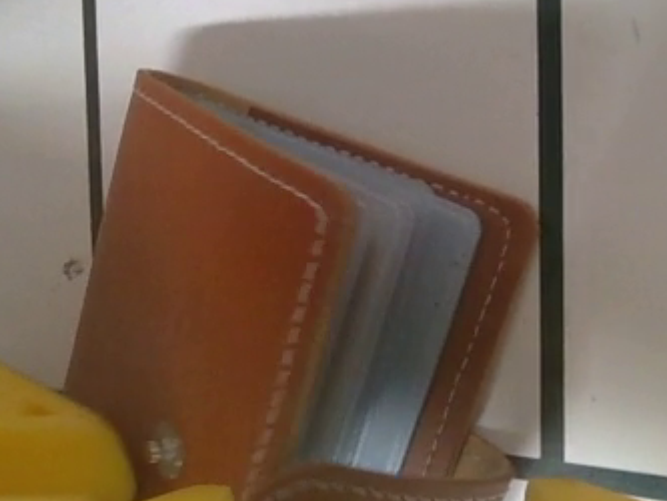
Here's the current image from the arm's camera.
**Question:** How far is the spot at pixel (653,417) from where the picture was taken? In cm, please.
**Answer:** 12.1 cm

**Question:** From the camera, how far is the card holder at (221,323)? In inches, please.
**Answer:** 4.4 in

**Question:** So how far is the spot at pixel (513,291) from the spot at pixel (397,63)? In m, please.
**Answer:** 0.044 m

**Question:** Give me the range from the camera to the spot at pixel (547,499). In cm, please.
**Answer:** 8.3 cm

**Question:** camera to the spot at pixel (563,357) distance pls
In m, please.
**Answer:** 0.127 m

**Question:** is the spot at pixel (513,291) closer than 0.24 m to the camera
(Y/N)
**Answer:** Y

